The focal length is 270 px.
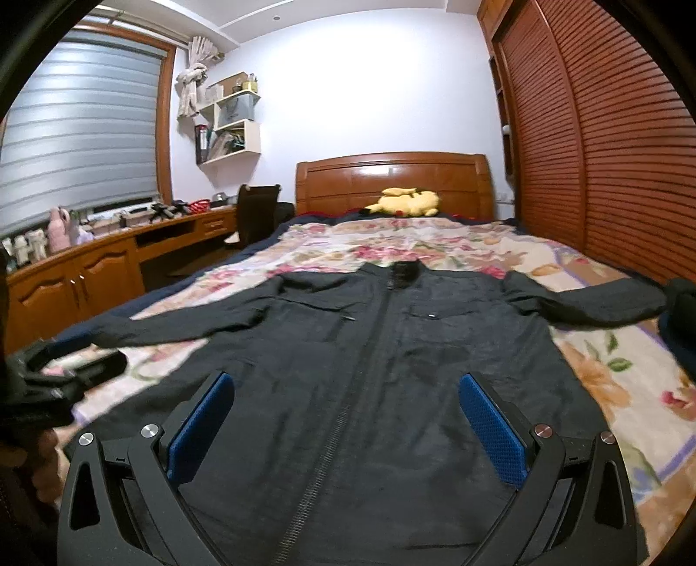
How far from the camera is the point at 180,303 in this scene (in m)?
0.529

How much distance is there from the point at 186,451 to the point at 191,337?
31.8 cm

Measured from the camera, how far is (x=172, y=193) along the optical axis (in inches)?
57.73

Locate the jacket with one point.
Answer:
(392, 348)

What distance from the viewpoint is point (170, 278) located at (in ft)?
3.601

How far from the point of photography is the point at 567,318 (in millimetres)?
257

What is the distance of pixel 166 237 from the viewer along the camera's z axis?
1.088 m

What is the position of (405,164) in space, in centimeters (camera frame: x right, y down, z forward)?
(34.7, -80.4, 149.9)

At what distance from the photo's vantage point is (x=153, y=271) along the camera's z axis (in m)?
0.997

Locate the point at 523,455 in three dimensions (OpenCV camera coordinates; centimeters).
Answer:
(5.0, 4.6, 5.4)

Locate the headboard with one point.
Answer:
(392, 179)

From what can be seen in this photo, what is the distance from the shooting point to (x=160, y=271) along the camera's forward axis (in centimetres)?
104.2

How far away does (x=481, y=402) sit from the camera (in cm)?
8.5

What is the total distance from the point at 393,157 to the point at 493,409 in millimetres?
1696
